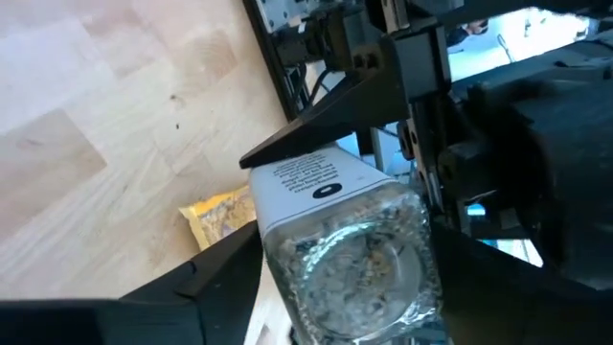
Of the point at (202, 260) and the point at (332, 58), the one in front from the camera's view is the point at (202, 260).
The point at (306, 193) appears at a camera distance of 9.4 centimetres.
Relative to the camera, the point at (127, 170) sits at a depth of 24.7 centimetres.
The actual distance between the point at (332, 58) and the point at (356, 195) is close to 38.7 centimetres.
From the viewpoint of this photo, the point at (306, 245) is 7.6 centimetres away.
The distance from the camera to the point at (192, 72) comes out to 31.9 centimetres.
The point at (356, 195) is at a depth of 8.3 centimetres.
